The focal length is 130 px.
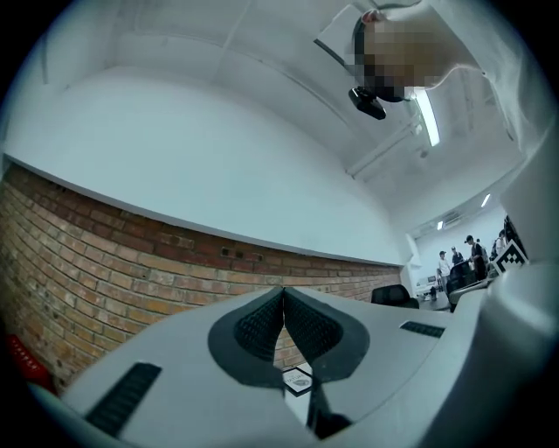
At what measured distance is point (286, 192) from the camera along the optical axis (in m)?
0.824

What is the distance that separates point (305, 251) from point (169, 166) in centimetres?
83.1

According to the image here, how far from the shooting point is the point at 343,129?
1467 mm

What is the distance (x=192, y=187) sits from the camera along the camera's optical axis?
50.5 cm

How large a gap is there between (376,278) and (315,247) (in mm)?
1254

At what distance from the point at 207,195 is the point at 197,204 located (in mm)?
62

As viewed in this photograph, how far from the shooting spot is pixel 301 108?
4.086 ft

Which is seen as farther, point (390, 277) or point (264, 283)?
point (390, 277)

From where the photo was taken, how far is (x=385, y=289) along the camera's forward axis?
2.916 ft

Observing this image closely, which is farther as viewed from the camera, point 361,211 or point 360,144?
point 360,144

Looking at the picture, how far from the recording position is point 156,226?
0.469m

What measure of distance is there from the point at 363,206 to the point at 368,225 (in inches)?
11.89

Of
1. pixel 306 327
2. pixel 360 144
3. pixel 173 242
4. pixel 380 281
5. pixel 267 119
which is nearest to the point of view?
pixel 306 327

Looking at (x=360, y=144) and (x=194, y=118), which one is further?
(x=360, y=144)

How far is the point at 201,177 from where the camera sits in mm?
547

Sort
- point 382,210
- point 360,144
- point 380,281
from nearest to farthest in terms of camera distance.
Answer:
point 380,281 → point 360,144 → point 382,210

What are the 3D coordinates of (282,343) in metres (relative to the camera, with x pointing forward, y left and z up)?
(0.550, -0.012, -0.627)

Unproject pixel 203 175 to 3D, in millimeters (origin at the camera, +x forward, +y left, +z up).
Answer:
(554, 366, 228)

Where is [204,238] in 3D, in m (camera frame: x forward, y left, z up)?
(0.579, 0.361, -0.071)

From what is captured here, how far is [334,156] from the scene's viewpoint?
5.835ft

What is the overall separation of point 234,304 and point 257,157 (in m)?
0.893

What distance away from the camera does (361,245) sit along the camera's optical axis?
3.692ft

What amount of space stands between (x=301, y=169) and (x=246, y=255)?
0.821m
